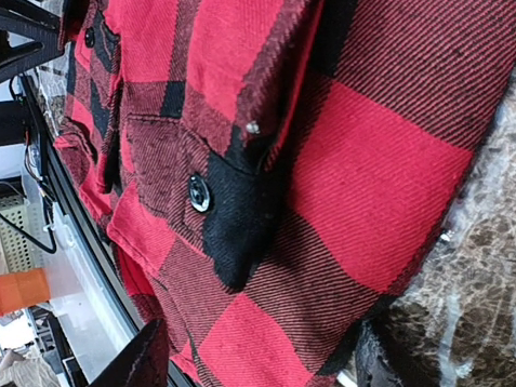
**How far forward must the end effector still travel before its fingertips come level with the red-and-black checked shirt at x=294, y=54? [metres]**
0.015 m

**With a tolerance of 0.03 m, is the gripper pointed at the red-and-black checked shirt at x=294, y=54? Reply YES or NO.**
NO

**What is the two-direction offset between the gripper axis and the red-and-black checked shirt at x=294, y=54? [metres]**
0.006 m to the right, 0.072 m up

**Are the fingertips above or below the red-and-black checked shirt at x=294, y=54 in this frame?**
below

